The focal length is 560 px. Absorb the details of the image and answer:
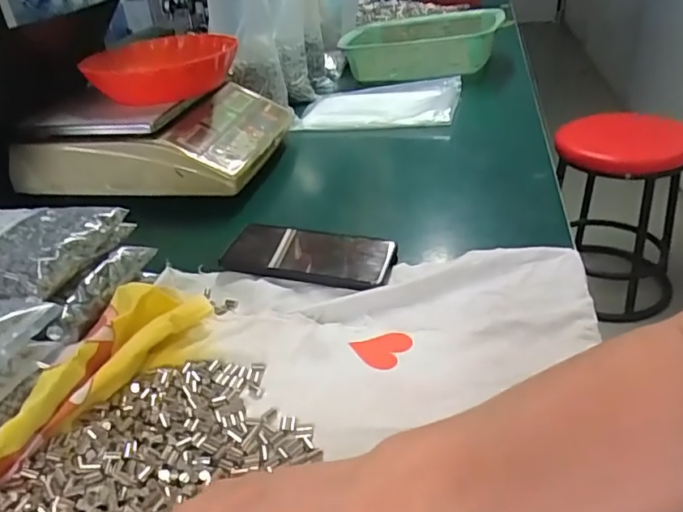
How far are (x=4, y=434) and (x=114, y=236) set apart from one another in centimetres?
20.5

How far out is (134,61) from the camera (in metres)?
0.82

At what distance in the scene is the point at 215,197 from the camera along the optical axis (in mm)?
678

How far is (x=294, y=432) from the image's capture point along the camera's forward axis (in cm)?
36.9

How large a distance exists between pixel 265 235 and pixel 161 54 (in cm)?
40.8

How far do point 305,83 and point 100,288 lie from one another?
664mm

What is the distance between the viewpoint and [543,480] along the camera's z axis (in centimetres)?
25.8

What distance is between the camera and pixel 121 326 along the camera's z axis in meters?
0.42

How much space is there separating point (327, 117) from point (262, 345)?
0.55 meters

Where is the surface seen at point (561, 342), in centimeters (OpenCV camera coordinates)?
(16.2, 6.4, 42.6)

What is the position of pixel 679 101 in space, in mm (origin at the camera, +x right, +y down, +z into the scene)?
(822, -377, 1422)

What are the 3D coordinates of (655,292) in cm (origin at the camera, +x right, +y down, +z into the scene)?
(85.1, 9.8, 158.3)

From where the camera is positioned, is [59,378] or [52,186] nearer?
[59,378]

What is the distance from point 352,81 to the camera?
43.19 inches

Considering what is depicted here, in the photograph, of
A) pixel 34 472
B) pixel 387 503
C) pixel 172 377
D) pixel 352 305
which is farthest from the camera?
pixel 352 305

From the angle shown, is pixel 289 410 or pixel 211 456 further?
pixel 289 410

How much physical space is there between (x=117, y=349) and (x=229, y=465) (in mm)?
136

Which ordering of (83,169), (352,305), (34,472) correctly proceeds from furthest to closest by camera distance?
1. (83,169)
2. (352,305)
3. (34,472)

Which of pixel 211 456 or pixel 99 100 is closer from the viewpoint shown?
pixel 211 456

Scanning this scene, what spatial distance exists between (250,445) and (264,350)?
3.55 inches

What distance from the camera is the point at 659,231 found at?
1566 mm

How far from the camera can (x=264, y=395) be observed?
40.4 centimetres

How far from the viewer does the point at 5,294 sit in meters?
0.39
